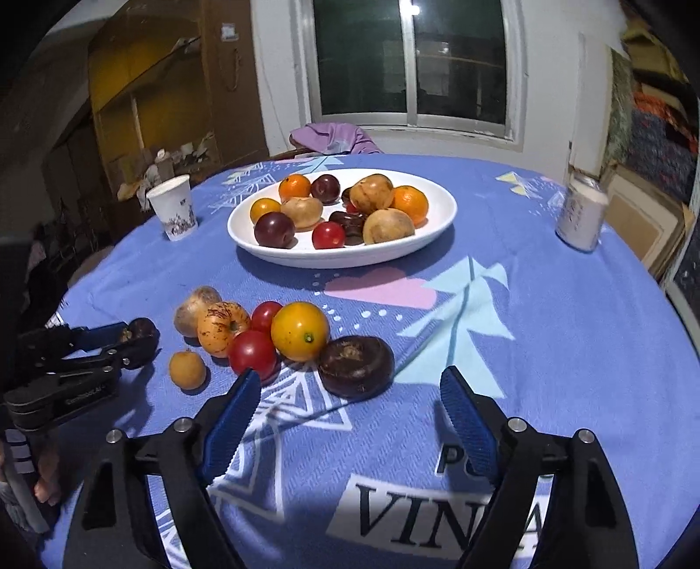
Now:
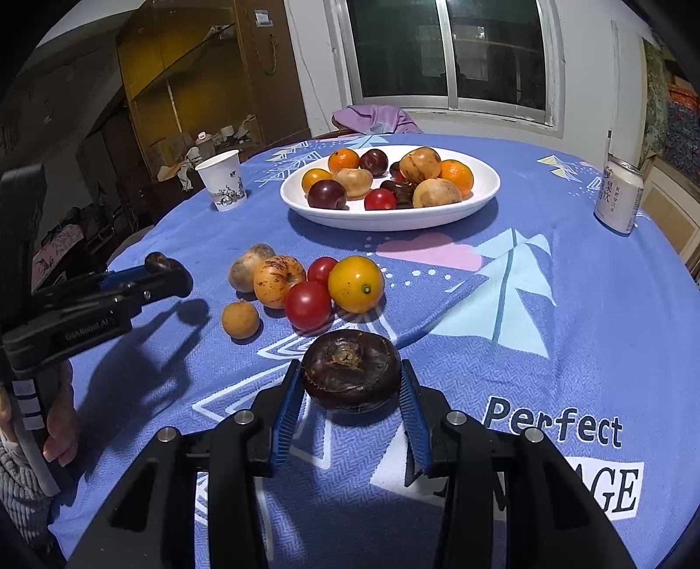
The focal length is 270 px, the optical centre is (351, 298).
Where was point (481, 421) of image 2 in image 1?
[435, 468]
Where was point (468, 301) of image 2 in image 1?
[420, 344]
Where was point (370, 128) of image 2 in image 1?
[328, 146]
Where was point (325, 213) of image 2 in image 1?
[270, 252]
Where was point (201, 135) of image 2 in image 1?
[161, 152]
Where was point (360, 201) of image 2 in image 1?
[308, 234]
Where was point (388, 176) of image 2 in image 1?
[340, 203]
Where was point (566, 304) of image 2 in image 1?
[524, 339]
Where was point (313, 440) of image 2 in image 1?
[265, 498]
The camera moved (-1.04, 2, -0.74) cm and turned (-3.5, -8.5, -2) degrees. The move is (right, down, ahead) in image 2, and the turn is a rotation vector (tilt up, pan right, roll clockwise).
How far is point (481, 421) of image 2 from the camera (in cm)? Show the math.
Same point in image 1: (435, 468)
Lens distortion: too large to triangulate
Depth ≈ 11.7 cm
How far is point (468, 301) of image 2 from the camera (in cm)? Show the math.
Same point in image 1: (420, 344)
Lens distortion: too large to triangulate
Depth ≈ 17.3 cm
